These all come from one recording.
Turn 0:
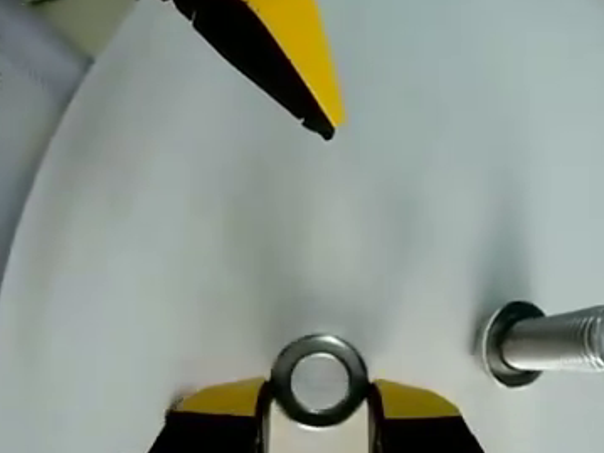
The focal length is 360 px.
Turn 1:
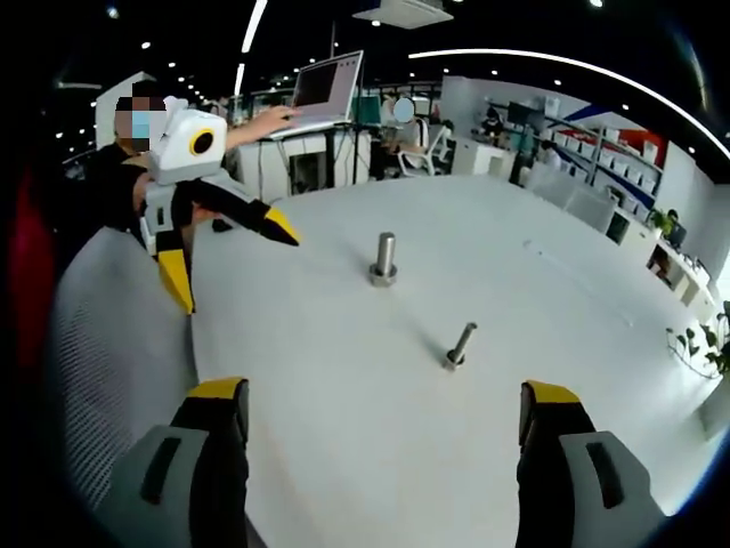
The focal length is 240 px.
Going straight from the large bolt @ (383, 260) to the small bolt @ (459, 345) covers 13 centimetres.
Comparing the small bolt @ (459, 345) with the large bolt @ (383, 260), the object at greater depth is the large bolt.
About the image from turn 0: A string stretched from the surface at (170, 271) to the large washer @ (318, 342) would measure 7 centimetres.
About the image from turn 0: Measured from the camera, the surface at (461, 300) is 13 centimetres away.
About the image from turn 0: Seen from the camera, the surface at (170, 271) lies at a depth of 14 centimetres.
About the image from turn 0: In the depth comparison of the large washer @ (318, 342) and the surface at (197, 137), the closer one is the large washer @ (318, 342).
